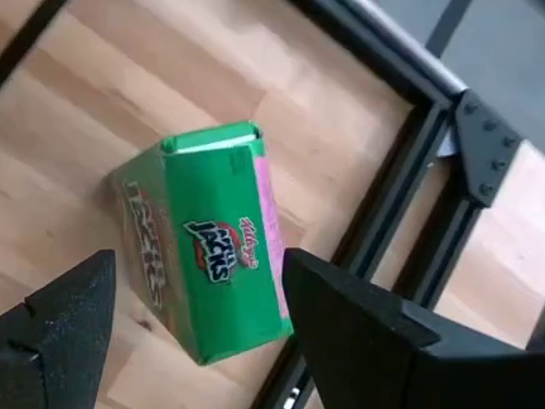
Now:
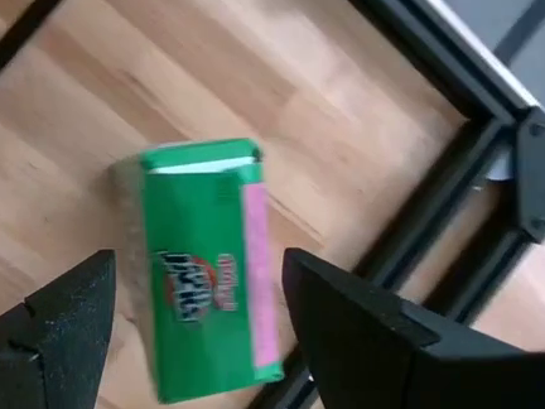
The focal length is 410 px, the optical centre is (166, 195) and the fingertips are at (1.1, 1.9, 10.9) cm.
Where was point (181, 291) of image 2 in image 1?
[211, 255]
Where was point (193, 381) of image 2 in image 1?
[229, 338]
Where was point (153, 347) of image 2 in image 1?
[188, 315]
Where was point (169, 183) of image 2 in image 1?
[190, 161]
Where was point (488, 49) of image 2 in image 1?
[421, 45]
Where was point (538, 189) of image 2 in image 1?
[479, 160]
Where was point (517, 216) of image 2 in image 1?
[467, 185]
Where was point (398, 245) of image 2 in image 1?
[371, 224]
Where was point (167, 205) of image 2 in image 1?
[189, 180]
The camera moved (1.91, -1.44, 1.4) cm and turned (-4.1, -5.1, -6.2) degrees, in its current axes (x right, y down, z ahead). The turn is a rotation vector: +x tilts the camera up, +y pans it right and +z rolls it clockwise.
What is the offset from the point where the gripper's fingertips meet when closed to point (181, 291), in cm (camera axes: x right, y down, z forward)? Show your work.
In image 1: (211, 255)
Lens distortion: small
With the camera's turn undone = (211, 255) rotated by (4.1, 5.1, 6.2) degrees = (243, 232)
Shift in x = 243 - 181 = 62 px
Pixels from centre = 243 - 166 = 77 px
Depth = (focal length * move right - pixels from centre * move ahead) / shift = (410 * 1.91 - 77 * 1.4) / 62 = (783.1 - 107.8) / 62 = 675.3 / 62 = 10.9 cm
Right of the camera = (x - centre x) * depth / focal length = (181 - 166) * 10.9 / 410 = 0.4 cm
Down from the camera = (y - centre y) * depth / focal length = (291 - 195) * 10.9 / 410 = 2.6 cm
From the fingertips = (right, down, depth) - fingertips = (0.4, 2.6, 10.9) - (1.1, 1.9, 10.9) = (-0.7, 0.7, 0.0) cm
Between the fingers? yes
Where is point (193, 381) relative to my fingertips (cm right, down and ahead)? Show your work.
In image 1: (229, 338)
Lens distortion: small
With the camera's turn undone = (229, 338) rotated by (4.1, 5.1, 6.2) degrees = (251, 316)
Shift in y = 316 - 381 = -65 px
Pixels from centre = 316 - 195 = 121 px
Depth = (focal length * move down - pixels from centre * move ahead) / shift = (410 * (-1.44) - 121 * 1.4) / (-65) = (-590.4 - 169.4) / (-65) = -759.8 / (-65) = 11.7 cm
Right of the camera = (x - centre x) * depth / focal length = (193 - 166) * 11.7 / 410 = 0.8 cm
Down from the camera = (y - centre y) * depth / focal length = (381 - 195) * 11.7 / 410 = 5.3 cm
From the fingertips = (right, down, depth) - fingertips = (0.8, 5.3, 11.7) - (1.1, 1.9, 10.9) = (-0.3, 3.4, 0.8) cm
Between the fingers? no
